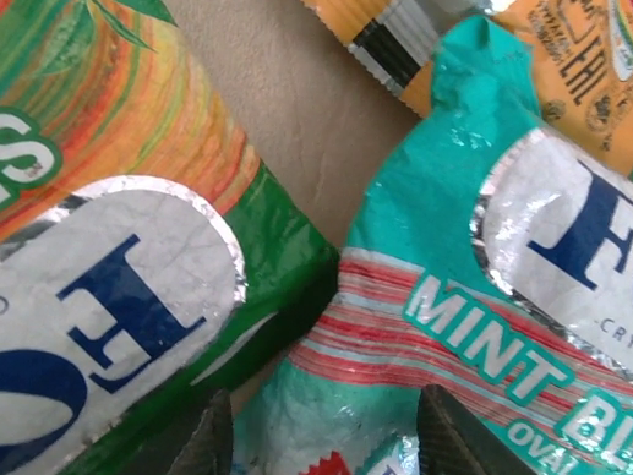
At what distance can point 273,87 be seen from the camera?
104 mm

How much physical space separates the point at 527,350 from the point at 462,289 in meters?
0.017

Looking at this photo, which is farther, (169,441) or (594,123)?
(594,123)

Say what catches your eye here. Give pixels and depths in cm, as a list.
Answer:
- green-and-orange packet (78, 236): 6.9 cm
- teal mint packet (507, 321): 8.7 cm
- orange packet (617, 39): 11.2 cm

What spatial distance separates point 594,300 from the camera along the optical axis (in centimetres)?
8.6

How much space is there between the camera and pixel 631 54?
117mm

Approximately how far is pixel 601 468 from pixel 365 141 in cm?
8.5

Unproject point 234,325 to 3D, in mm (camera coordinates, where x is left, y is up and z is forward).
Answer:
(14, -15, 84)

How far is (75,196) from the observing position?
0.069m

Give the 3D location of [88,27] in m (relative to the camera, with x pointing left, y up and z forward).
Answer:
(0.034, 0.031, 0.071)

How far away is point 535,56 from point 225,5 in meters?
0.067

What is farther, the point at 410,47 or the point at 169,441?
the point at 410,47

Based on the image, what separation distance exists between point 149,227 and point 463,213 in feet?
0.172

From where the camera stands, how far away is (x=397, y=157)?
86 mm

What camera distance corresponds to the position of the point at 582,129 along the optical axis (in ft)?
0.375

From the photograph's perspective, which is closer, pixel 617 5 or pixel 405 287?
pixel 405 287

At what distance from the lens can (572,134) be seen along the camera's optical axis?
0.114 meters

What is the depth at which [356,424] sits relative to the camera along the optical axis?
3.41 inches
